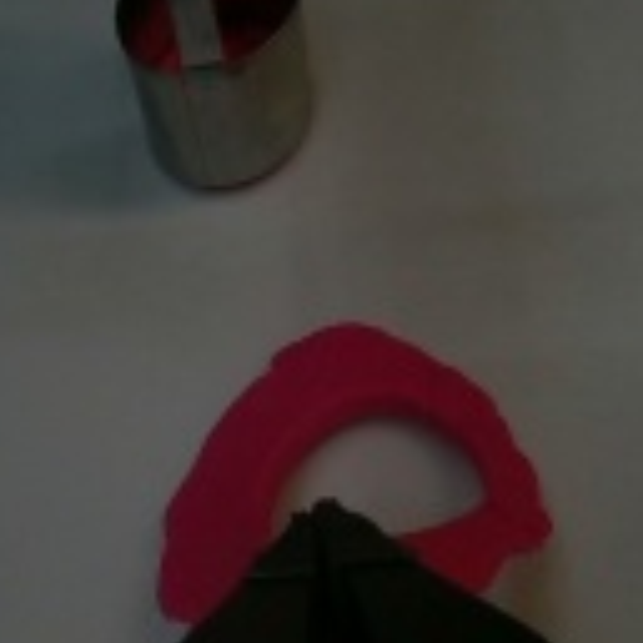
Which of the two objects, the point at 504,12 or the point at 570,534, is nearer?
the point at 570,534

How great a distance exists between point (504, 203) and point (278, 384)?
8.0cm

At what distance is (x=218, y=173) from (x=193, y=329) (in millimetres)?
38

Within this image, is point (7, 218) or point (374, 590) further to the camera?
point (7, 218)

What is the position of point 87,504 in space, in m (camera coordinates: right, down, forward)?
(-0.061, 0.036, 0.200)

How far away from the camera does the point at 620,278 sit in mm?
216

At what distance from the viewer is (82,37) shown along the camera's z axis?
28.0cm

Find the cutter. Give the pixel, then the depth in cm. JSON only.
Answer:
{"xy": [228, 108], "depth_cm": 22.6}

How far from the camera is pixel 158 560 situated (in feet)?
0.629

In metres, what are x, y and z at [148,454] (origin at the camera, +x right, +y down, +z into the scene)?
(-0.046, 0.027, 0.205)

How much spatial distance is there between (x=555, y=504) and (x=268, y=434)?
0.232 feet

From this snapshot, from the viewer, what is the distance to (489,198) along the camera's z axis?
0.232 metres

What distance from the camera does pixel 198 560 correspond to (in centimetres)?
17.9

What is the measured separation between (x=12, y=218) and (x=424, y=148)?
0.128 m

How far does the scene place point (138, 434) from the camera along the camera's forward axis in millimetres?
208

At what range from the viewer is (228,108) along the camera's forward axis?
0.226 metres

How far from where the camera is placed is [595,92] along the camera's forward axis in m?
0.248

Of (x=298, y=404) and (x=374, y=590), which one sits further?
(x=298, y=404)

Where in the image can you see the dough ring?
(238, 454)
